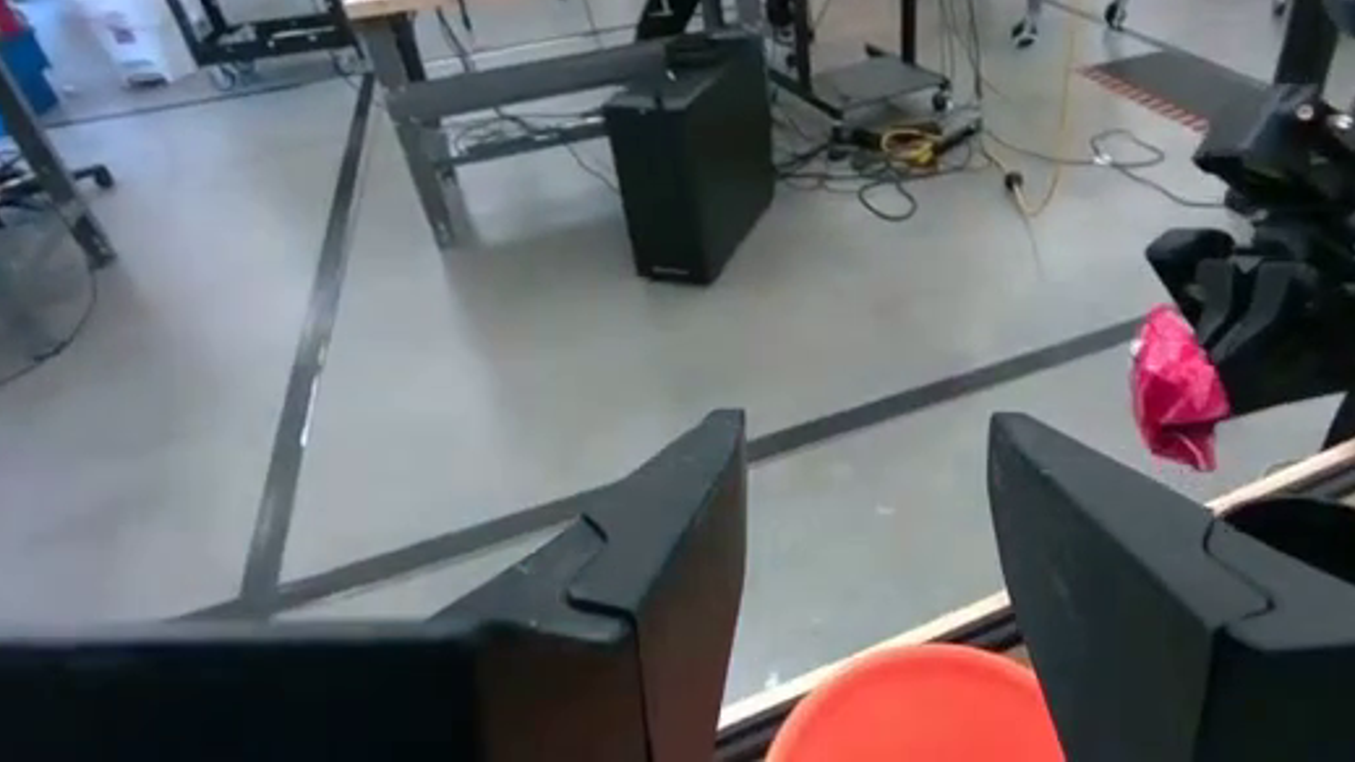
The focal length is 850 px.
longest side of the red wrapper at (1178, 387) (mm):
62
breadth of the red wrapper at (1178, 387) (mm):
36
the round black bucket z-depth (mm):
521
